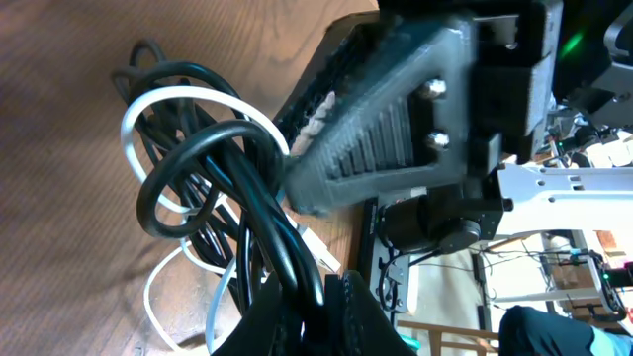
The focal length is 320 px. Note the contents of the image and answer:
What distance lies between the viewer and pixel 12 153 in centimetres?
21.9

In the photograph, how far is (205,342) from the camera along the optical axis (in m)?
0.26

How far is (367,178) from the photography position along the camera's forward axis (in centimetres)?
11.4

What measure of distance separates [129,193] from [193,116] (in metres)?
0.19

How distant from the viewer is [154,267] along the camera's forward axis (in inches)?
9.93

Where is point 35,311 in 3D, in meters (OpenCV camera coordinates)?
(-0.178, 0.084, 0.199)

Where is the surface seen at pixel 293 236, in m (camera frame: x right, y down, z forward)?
(-0.007, 0.016, 0.086)

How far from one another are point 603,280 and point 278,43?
4.129ft

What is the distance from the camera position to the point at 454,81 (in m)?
0.11

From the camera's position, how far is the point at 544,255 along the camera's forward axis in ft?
8.04

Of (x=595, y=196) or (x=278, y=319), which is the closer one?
(x=278, y=319)

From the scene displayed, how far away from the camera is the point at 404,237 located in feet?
1.26

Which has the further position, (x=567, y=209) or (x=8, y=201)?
(x=567, y=209)

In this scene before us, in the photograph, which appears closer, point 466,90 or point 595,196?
point 466,90

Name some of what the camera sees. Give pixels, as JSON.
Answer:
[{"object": "cables", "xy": [259, 214]}]

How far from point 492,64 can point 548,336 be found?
1144mm

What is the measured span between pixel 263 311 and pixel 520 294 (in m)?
2.84

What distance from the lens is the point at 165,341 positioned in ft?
0.78
